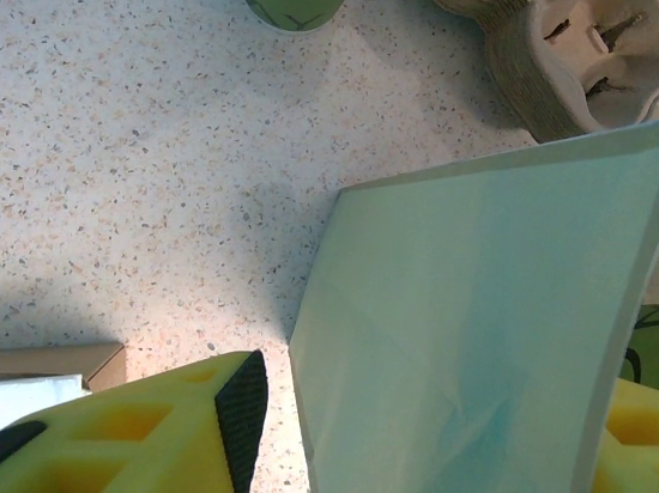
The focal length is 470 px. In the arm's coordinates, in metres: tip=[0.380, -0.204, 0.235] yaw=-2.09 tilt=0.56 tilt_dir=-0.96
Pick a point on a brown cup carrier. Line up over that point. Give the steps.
Brown cup carrier: at (588, 19)
Going straight down, the gripper lands at: (299, 266)
Offset right in the image ≈ 0.178 m
Offset up in the image ≈ 0.160 m
Image right, in the arm's axes = (cos(yaw), sin(yaw)) = (cos(-2.09), sin(-2.09)) = (-0.496, -0.868)
Image up, in the arm's axes = (-sin(yaw), cos(yaw)) = (0.868, -0.496)
Move = offset right × image right + offset up × image up = 0.178 × (-0.496, -0.868) + 0.160 × (0.868, -0.496) = (0.051, -0.234) m
New position = tip + move = (0.380, -0.204) + (0.051, -0.234) = (0.431, -0.438) m
Length of the move = √(0.051² + (-0.234)²) = 0.239 m
Lined up before moving (within 0.02 m)? 0.239 ≥ 0.02, so no
